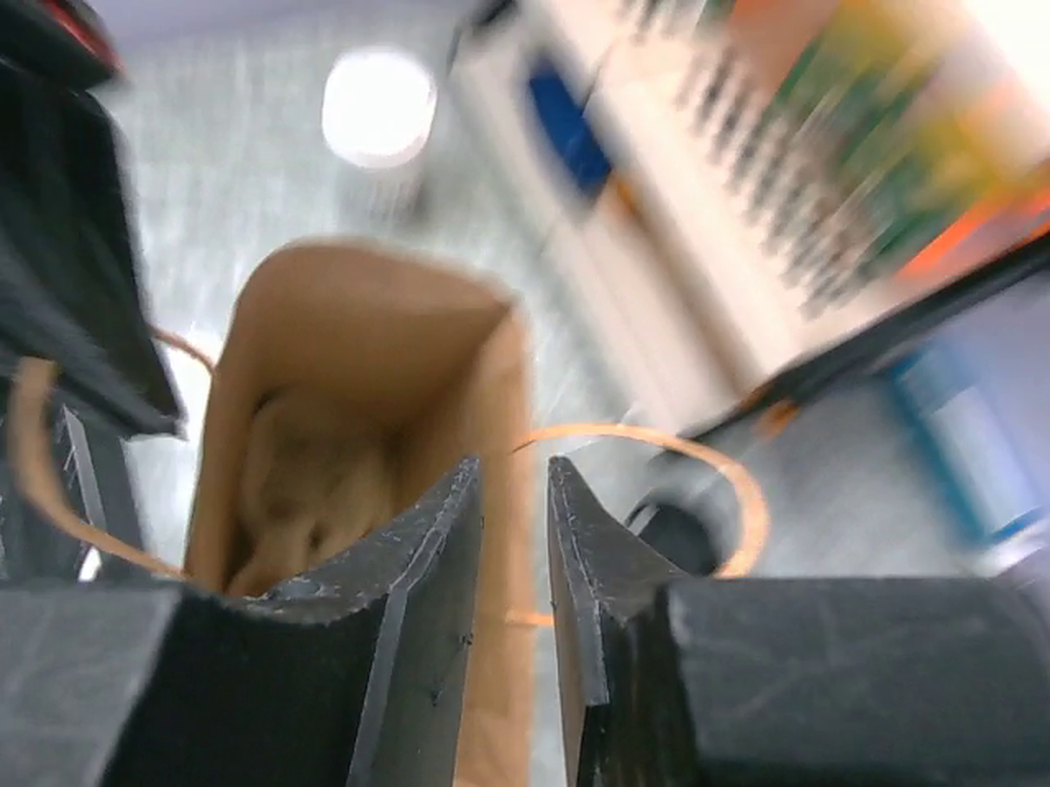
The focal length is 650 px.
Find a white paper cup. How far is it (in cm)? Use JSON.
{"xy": [381, 94], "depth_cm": 52.4}
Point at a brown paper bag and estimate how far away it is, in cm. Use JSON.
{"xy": [414, 343], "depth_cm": 35.3}
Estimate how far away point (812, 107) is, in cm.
41.1
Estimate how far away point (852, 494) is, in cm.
60.8
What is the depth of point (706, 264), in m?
0.40
